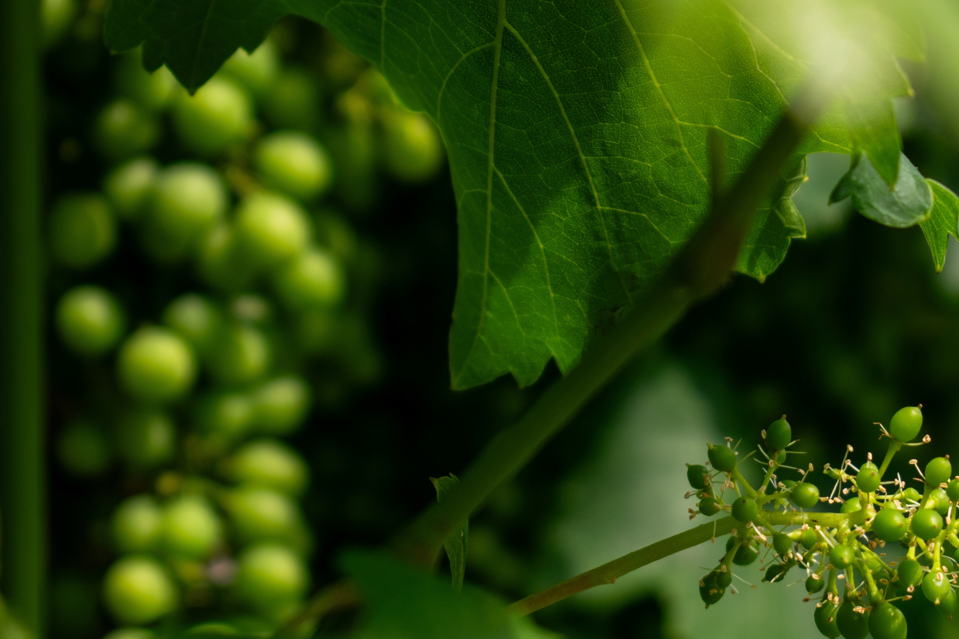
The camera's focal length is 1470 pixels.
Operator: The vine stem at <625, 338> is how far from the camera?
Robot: 160 mm
